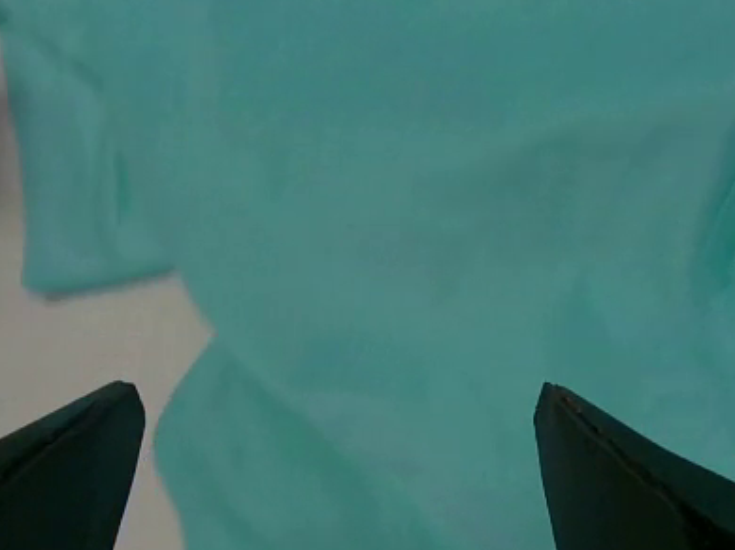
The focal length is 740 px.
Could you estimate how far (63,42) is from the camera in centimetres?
43.9

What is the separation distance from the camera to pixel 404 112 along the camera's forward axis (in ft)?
1.08

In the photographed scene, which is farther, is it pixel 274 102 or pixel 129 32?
pixel 129 32

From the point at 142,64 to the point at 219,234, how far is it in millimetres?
116

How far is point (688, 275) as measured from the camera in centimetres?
26.3

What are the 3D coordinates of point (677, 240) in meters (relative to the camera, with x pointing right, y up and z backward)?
(0.112, 0.012, -0.267)

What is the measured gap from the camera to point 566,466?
0.13 m

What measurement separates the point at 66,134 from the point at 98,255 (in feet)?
0.26

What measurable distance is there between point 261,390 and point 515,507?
125mm

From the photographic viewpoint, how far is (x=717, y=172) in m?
0.27

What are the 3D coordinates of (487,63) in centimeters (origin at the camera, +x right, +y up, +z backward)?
(5.0, 8.9, -31.5)

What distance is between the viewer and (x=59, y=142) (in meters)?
0.42

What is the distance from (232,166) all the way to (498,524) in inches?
8.18

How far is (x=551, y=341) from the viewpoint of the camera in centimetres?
28.0

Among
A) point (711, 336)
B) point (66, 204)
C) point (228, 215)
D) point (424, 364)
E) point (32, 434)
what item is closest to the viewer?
point (32, 434)

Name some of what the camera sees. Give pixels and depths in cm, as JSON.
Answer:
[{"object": "cloth", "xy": [483, 194], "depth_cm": 30.4}]

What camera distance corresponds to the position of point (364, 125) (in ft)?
1.10

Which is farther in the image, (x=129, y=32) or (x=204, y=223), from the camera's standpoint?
(x=129, y=32)
